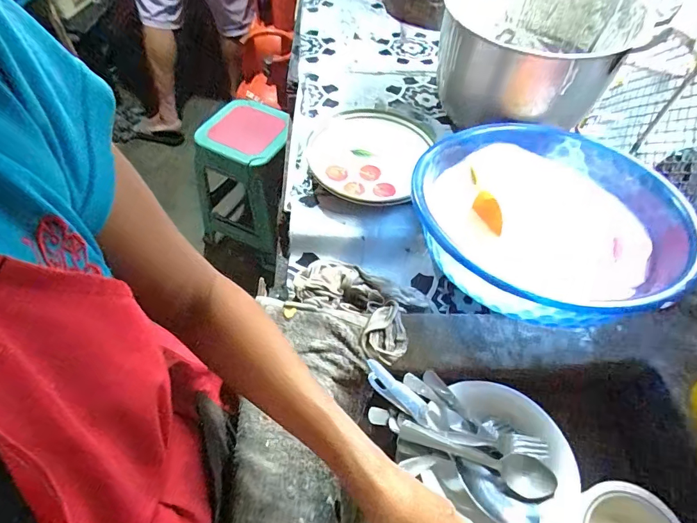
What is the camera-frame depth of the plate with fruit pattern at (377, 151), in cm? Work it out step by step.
Opposite edges: (306, 145), (433, 144)
Actual size parallel to the image plane ≈ 21.1 cm
Size in pixels = √((433 − 306)² + (145 − 144)²) = 127 px
Focal length ≈ 400 px
Depth = focal length × actual size ÷ size in pixels = 400 × 21.1 ÷ 127 = 66.5 cm
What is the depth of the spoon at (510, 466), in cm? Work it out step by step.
Opposite edges: (403, 421), (553, 495)
Actual size parallel to the image plane ≈ 17.9 cm
Size in pixels = √((553 − 403)² + (495 − 421)²) = 167 px
Depth = focal length × actual size ÷ size in pixels = 400 × 17.9 ÷ 167 = 42.9 cm
